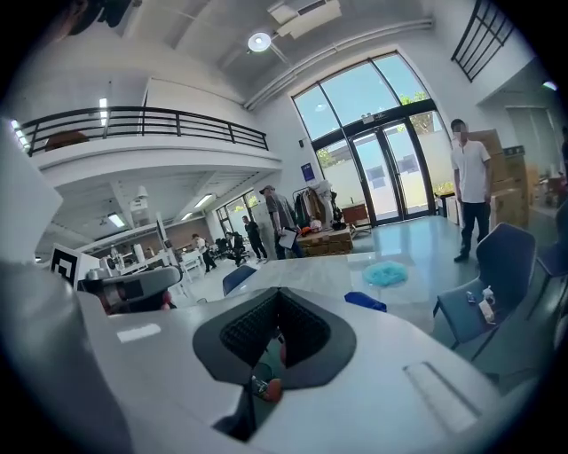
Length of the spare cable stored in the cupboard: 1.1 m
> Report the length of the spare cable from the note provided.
The spare cable is 1.1 m long.
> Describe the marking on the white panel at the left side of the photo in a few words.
Black square, marker-like pattern
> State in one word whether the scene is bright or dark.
Bright
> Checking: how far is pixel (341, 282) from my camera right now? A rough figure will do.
0.6 meters
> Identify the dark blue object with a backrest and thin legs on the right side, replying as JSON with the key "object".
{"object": "chair"}
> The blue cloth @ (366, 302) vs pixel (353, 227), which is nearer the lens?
the blue cloth @ (366, 302)
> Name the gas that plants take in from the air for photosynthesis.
Carbon dioxide
